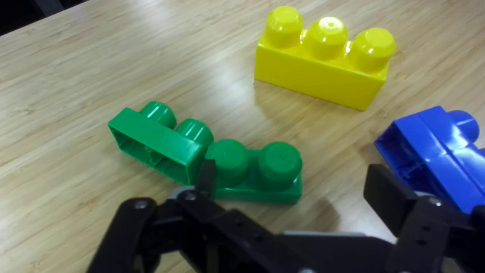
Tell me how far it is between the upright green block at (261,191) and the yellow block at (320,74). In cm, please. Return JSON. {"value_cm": 9.9}
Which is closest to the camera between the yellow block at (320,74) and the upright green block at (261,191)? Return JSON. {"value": "upright green block"}
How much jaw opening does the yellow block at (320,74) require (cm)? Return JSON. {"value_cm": 6.0}
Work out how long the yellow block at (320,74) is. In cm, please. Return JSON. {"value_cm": 9.3}
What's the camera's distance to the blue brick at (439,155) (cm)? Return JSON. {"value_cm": 16.7}
